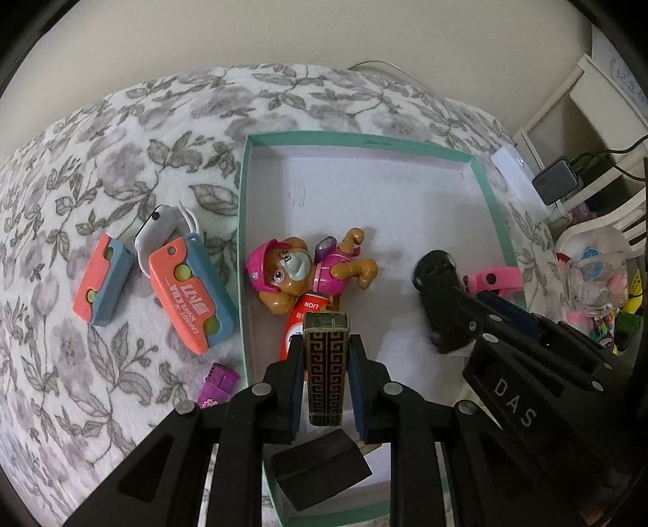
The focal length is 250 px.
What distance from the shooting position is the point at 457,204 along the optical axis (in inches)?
8.63

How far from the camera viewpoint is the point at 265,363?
0.154 meters

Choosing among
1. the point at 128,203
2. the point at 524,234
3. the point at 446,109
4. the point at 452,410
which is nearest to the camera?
the point at 452,410

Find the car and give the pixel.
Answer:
(439, 295)

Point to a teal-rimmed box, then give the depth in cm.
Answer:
(242, 226), 15.6 cm

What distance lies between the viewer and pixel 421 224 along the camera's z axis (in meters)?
0.203

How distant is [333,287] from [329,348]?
47 mm

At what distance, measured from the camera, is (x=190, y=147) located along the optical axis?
0.194 meters

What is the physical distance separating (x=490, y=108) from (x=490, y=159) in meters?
0.199

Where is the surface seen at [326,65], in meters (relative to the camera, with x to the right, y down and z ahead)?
(0.006, -0.330, 0.281)

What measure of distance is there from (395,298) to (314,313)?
0.297 feet

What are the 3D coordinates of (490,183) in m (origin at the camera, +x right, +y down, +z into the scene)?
(0.212, -0.121, 0.247)

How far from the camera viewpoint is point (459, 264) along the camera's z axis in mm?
199

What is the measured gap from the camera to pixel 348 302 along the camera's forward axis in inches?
6.91

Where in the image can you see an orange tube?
(297, 320)

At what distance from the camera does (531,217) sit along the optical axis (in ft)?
0.819

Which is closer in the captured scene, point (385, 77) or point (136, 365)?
point (136, 365)

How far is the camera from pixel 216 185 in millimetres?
188

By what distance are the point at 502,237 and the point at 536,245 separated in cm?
11.6

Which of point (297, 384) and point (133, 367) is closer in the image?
point (297, 384)

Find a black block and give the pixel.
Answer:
(319, 474)
